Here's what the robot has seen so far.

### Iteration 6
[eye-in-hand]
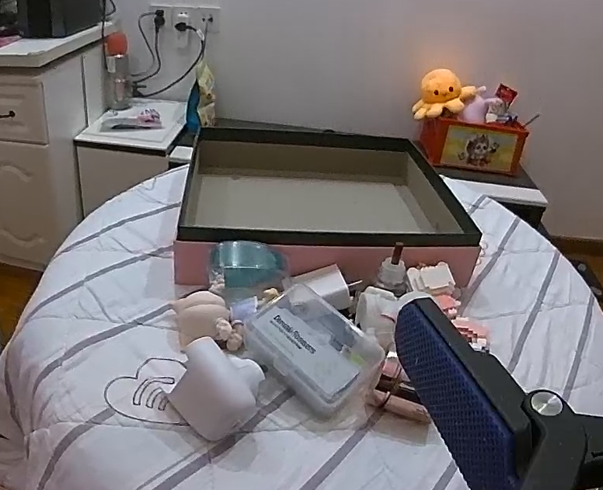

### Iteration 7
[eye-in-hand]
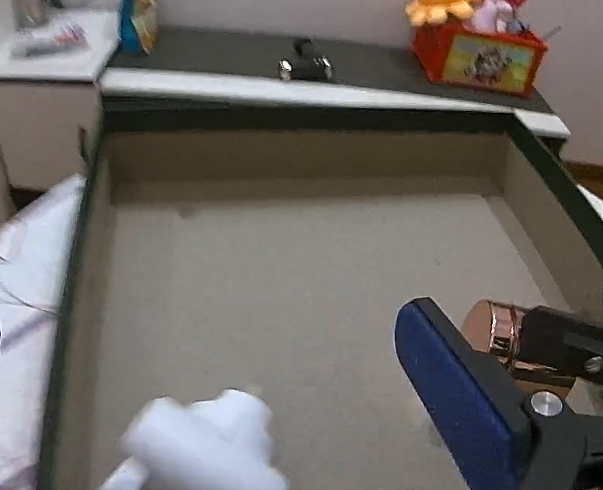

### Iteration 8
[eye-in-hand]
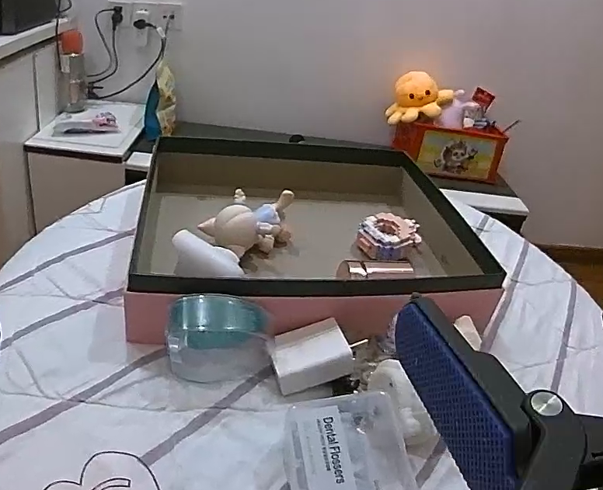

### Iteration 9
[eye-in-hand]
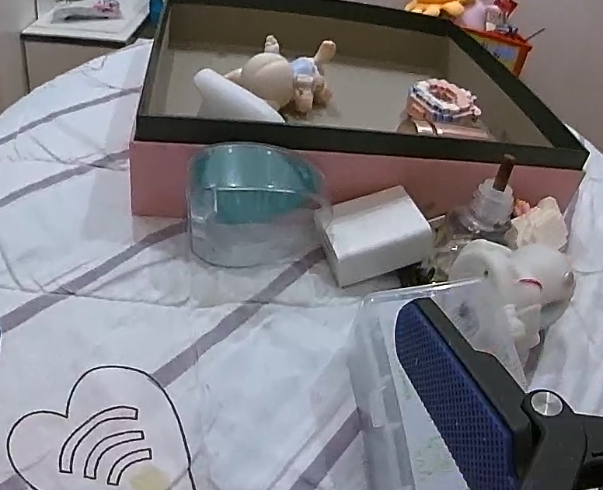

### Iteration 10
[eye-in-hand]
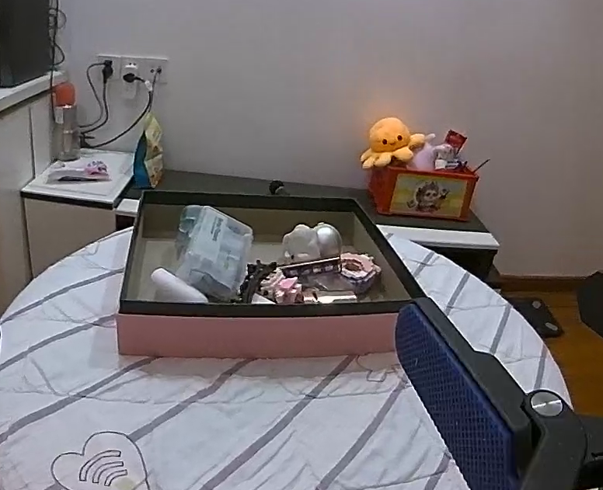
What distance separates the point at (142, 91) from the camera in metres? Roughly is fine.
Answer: About 1.5 m
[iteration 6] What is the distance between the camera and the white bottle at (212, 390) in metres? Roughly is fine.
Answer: About 0.3 m
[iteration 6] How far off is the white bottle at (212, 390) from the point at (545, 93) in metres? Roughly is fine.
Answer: About 1.7 m
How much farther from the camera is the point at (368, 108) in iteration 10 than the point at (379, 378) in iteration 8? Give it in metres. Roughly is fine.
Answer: 1.3 m
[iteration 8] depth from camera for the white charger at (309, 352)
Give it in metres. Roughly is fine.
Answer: About 0.3 m
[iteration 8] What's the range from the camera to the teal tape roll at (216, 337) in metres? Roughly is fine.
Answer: About 0.3 m
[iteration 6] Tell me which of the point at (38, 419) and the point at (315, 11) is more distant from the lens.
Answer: The point at (315, 11)
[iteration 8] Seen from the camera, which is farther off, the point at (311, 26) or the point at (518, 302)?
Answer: The point at (311, 26)
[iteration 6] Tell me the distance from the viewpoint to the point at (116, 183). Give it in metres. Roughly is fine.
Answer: About 1.4 m
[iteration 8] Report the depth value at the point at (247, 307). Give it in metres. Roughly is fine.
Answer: About 0.3 m
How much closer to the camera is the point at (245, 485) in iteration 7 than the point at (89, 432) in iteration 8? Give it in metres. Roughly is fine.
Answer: 0.1 m
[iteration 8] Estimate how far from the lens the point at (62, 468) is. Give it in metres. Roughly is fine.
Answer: About 0.2 m
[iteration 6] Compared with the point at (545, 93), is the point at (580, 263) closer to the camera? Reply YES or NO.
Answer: NO
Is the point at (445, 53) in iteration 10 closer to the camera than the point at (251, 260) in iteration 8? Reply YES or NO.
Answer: NO
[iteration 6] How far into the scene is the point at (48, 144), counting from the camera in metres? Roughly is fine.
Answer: About 1.1 m
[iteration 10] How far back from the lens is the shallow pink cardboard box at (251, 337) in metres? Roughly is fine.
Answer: About 0.4 m
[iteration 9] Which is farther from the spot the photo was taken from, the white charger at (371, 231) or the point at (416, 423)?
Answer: The white charger at (371, 231)
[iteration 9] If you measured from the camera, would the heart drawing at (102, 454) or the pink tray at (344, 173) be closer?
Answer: The heart drawing
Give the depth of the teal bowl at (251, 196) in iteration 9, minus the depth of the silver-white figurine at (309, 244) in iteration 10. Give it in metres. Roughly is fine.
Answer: -0.3 m
